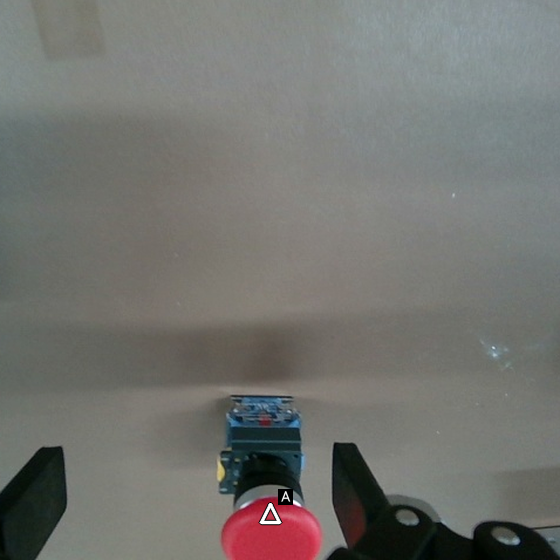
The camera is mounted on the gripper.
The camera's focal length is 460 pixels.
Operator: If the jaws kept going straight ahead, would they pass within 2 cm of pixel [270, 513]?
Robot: No.
